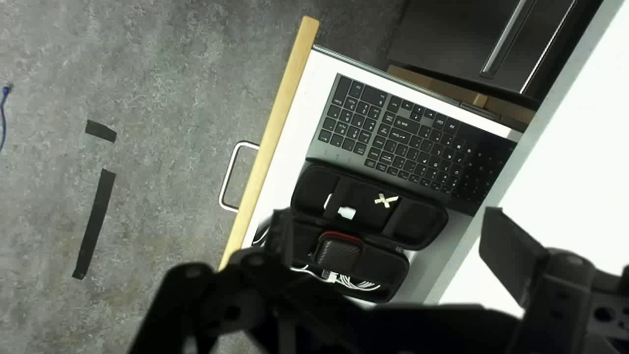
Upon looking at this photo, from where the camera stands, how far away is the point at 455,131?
1.713 feet

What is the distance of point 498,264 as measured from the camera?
0.146 meters

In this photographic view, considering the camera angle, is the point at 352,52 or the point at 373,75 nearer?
the point at 373,75

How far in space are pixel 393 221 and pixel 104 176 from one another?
1.138 m

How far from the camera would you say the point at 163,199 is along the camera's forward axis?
4.355ft

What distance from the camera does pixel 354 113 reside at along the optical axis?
0.510 metres

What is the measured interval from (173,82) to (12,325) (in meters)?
1.250

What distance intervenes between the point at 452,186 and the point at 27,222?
1507 mm

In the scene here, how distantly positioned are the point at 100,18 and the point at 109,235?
762 millimetres

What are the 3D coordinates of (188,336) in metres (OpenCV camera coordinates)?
(-0.030, 0.037, 0.084)

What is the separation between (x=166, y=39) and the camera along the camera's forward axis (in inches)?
44.89

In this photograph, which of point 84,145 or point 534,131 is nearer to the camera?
point 534,131

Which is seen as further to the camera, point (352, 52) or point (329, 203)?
point (352, 52)

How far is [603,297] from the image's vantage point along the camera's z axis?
11.0cm

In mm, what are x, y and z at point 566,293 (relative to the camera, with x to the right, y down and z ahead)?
(64, 29, 92)

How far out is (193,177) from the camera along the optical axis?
1303 mm

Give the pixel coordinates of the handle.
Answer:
(227, 180)

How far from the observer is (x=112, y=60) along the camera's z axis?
3.786 feet
